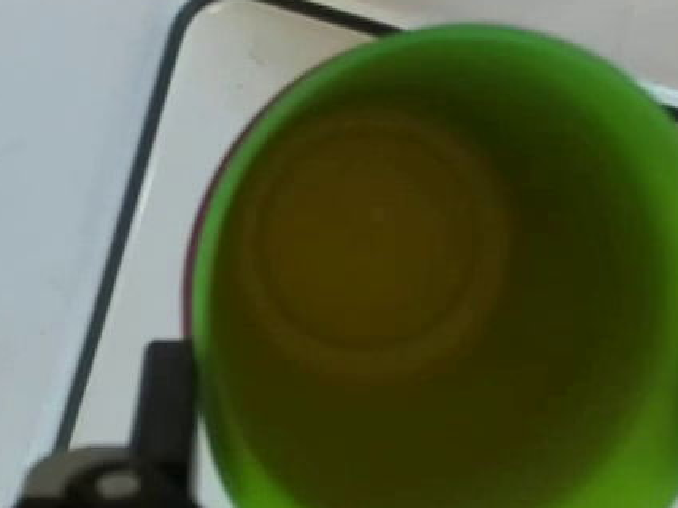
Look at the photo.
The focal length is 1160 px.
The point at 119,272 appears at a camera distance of 11.6 inches.
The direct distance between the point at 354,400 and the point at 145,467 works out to 4.5 inches.
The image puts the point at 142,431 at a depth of 5.2 inches.
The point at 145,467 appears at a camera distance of 4.8 inches.
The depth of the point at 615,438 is 7.5 inches.
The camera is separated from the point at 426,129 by 9.4 inches.
